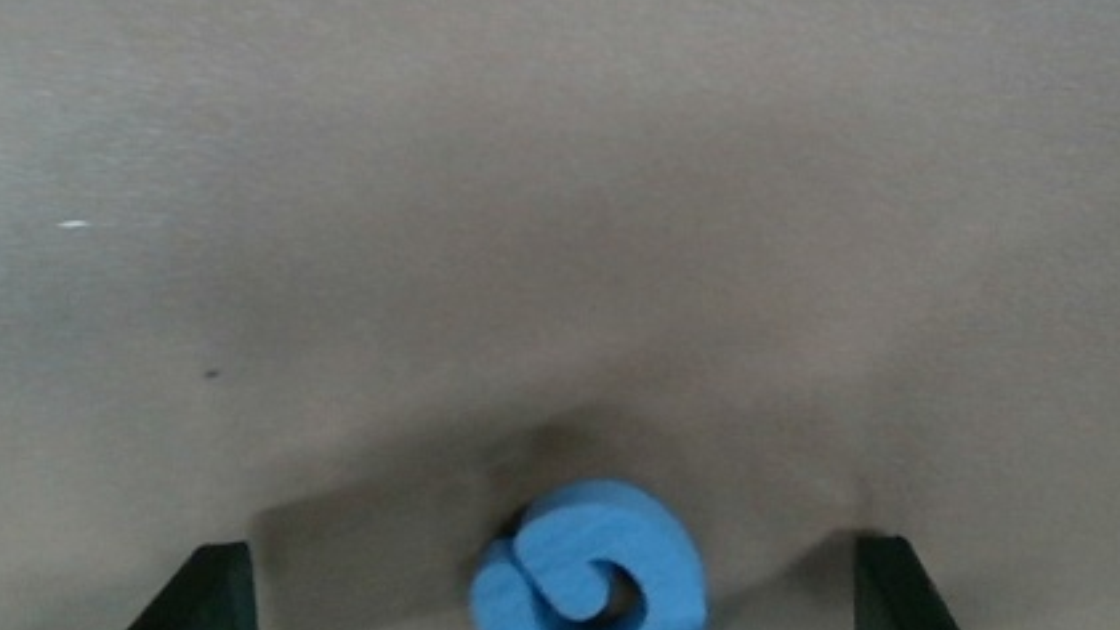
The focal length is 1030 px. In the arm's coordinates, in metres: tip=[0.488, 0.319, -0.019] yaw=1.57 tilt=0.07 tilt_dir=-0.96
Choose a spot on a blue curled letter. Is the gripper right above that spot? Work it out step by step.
Blue curled letter: pixel (589, 594)
Spot straight below the gripper: (554, 559)
Offset right in the image ≈ 0.007 m
Offset up in the image ≈ 0.005 m, ignoring height (the point only appears below the landing spot because of the viewpoint)
Image right, in the arm's axes = (cos(yaw), sin(yaw)) = (cos(1.57), sin(1.57)) = (0.001, 1.000)
Image up, in the arm's axes = (-sin(yaw), cos(yaw)) = (-1.000, 0.001)
Move = offset right × image right + offset up × image up = 0.007 × (0.001, 1.000) + 0.005 × (-1.000, 0.001) = (-0.005, 0.007) m
Target = tip + move = (0.488, 0.319) + (-0.005, 0.007) = (0.483, 0.326) m
Distance to move = √((-0.005)² + 0.007²) = 0.009 m
Lined up (within 0.02 m)? 0.009 < 0.02, so yes
